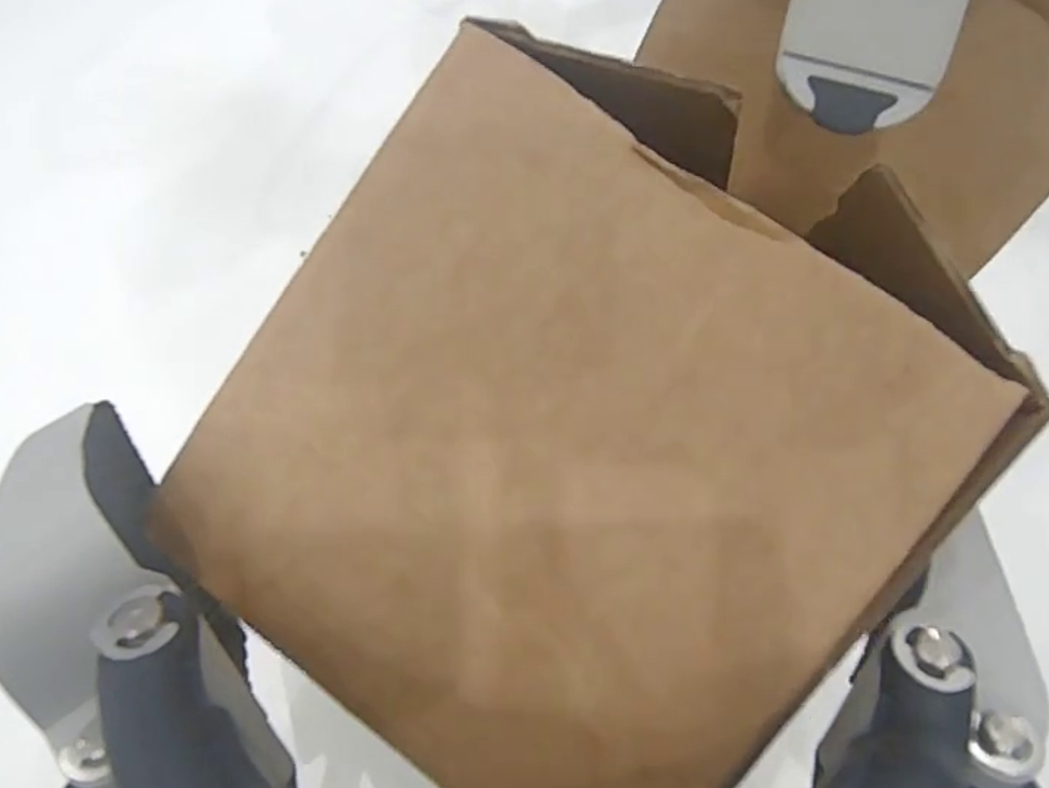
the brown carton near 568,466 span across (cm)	8
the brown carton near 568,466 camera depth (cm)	8
